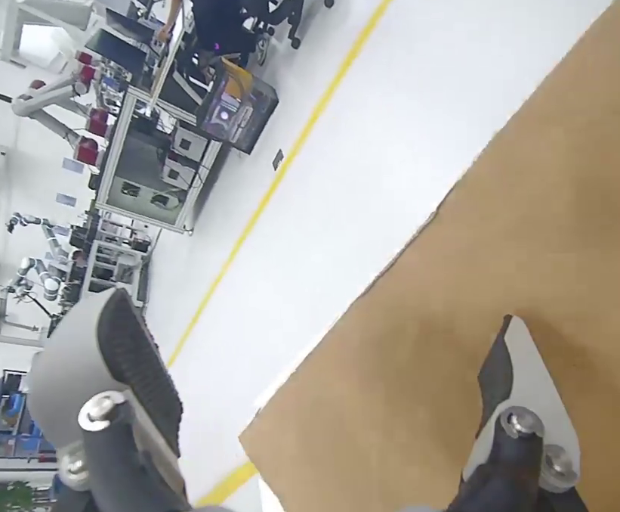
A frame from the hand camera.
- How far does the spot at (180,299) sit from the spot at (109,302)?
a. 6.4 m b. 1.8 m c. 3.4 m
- c
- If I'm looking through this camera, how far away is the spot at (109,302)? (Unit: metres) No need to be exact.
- 0.1 m.
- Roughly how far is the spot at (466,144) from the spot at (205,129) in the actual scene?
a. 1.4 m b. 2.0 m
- b
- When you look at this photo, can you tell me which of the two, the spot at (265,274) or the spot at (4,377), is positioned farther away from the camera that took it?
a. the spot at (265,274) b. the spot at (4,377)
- b
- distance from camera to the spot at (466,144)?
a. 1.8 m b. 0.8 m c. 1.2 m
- c
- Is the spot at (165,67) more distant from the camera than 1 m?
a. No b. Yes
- b
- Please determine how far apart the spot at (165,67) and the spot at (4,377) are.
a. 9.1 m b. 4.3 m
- b
